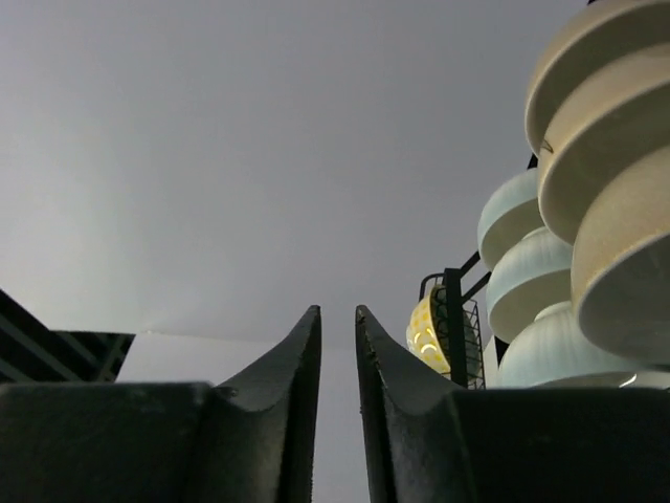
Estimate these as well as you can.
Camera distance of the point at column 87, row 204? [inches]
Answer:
28.8 in
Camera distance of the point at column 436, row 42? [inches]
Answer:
16.6 in
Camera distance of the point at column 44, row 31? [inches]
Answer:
19.4 in
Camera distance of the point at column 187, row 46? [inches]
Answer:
18.9 in
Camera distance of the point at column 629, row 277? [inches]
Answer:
6.1 in
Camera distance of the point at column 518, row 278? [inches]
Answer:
10.7 in
